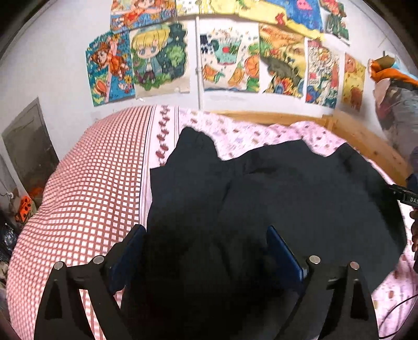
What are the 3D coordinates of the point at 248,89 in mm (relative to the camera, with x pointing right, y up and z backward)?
(193, 423, -647)

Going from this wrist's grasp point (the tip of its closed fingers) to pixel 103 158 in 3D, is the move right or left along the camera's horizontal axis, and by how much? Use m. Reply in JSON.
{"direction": "left", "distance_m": 0.176}

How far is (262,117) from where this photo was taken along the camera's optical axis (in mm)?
668

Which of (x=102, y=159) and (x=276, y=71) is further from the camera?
(x=276, y=71)

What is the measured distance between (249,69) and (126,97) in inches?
22.55

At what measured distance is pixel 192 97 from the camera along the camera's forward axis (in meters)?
0.65

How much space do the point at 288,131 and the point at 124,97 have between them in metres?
0.70

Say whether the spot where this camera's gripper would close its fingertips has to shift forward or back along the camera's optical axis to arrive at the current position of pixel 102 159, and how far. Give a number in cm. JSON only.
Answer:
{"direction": "forward", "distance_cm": 10.0}

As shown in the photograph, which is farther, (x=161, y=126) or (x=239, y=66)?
(x=239, y=66)

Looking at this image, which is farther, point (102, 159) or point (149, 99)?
point (149, 99)

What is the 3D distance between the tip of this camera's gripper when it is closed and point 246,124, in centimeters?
44.0

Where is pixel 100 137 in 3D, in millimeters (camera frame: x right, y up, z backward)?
(-211, 83, -258)

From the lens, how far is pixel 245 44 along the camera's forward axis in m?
0.51

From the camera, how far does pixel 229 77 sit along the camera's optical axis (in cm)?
60.8

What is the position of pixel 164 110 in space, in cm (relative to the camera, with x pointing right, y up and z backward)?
(-11.2, 18.5, -38.7)

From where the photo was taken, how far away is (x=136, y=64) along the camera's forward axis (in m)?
0.51

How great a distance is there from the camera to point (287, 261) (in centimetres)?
7.7

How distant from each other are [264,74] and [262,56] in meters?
0.09

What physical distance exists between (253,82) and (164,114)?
50.1 cm

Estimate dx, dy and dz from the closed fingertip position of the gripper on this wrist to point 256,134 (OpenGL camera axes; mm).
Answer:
(150, 174, -330)

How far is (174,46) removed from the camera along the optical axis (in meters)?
0.49

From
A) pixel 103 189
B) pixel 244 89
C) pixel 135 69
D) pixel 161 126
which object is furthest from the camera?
pixel 244 89

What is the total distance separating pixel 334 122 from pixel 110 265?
104.2cm

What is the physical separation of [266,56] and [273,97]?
0.21 meters

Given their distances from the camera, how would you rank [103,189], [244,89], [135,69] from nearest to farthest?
[103,189] < [135,69] < [244,89]

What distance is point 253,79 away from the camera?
0.62 m

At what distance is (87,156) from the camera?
225 millimetres
